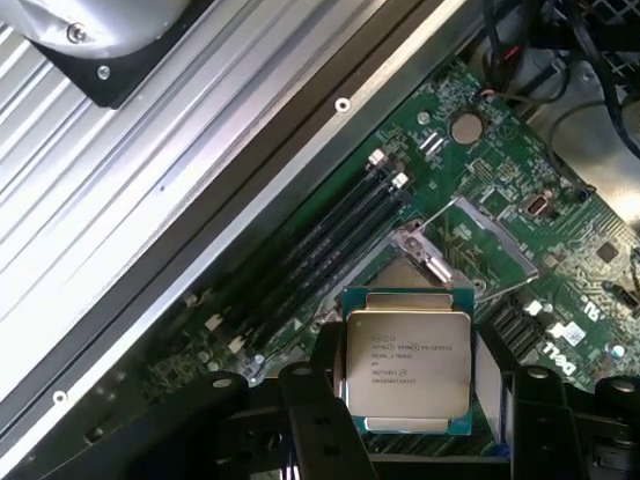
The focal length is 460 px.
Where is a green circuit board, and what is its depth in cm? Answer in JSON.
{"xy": [580, 249], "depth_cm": 29.3}
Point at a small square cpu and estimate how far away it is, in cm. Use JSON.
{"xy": [410, 355], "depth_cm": 13.9}
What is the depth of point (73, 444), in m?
0.204
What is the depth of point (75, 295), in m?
0.334
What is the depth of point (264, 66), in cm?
32.2
